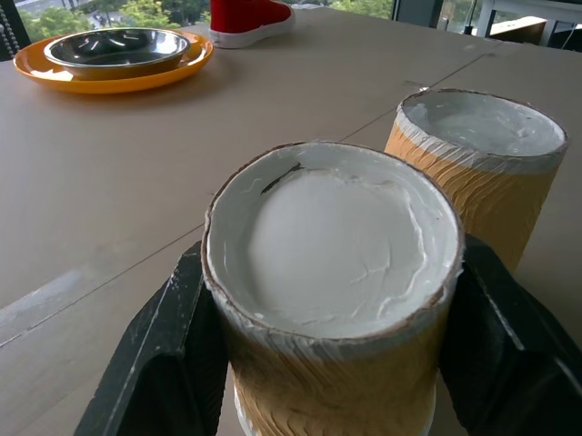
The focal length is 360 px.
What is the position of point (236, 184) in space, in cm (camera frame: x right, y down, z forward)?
(-1.3, -0.8, 8.3)

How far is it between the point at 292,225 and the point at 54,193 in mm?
211

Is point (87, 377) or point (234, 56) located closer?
point (87, 377)

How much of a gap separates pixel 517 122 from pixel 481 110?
1.3cm

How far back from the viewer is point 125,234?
19.7cm

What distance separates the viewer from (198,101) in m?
0.339

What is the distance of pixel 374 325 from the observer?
6.1cm

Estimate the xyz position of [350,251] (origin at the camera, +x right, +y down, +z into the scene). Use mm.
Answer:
(12, 6, 74)

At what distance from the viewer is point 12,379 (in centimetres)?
13.2

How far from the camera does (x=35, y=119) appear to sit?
30.6 cm

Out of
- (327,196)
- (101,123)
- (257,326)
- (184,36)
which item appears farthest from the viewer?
(184,36)

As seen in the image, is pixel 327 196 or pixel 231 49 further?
pixel 231 49

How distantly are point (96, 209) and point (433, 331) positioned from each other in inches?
8.14

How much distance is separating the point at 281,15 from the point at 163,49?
0.203 metres

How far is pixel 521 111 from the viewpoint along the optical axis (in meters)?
0.128

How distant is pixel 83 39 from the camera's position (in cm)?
39.5

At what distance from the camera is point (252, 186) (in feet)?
0.275

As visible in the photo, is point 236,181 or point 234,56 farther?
point 234,56

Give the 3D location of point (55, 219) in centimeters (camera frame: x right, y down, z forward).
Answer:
(-13.6, -0.1, 20.5)

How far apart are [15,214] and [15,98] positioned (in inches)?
7.89

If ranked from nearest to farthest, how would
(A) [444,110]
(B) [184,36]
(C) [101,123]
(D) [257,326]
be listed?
(D) [257,326] → (A) [444,110] → (C) [101,123] → (B) [184,36]

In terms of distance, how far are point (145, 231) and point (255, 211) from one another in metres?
0.139

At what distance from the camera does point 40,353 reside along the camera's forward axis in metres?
0.141
